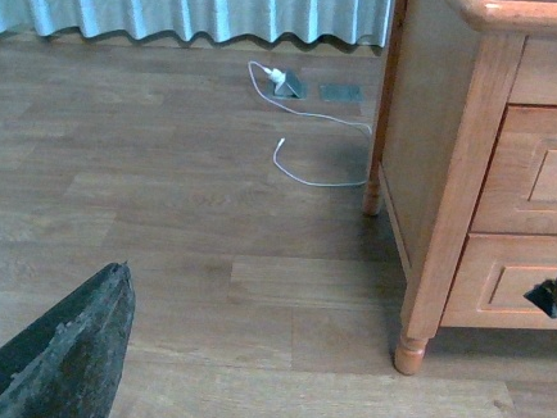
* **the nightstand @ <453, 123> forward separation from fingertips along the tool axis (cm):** 36.2
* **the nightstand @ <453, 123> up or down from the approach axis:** down
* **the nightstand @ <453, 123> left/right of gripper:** right
